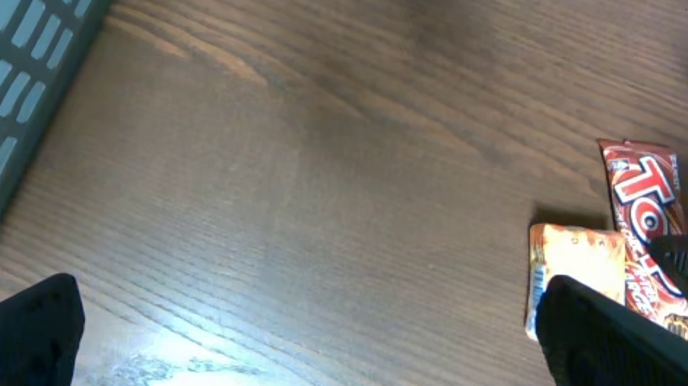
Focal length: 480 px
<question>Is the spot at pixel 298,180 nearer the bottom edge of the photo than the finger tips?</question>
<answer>Nope</answer>
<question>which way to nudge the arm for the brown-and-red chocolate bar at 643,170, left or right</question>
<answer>right</answer>
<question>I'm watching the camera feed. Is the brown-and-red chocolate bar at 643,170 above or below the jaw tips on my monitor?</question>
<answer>Above</answer>
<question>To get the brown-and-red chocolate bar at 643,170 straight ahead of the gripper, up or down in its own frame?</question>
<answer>Down</answer>
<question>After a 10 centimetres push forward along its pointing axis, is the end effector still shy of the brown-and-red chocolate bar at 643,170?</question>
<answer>Yep</answer>
